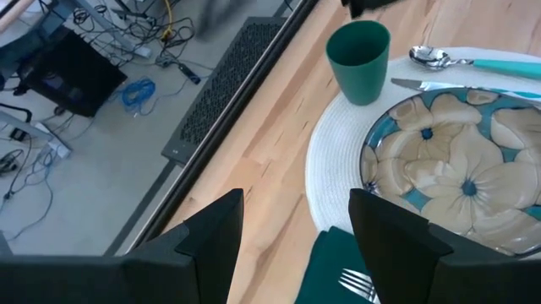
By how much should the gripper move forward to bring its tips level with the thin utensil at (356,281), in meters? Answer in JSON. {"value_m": 0.147}
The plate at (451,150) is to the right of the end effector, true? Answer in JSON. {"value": true}
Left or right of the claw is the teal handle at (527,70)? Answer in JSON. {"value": "right"}
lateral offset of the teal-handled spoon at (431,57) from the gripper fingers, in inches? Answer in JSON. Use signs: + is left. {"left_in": -8.9}
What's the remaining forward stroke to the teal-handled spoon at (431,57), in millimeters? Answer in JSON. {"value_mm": 334}
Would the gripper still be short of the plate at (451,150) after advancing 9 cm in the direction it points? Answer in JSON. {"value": true}
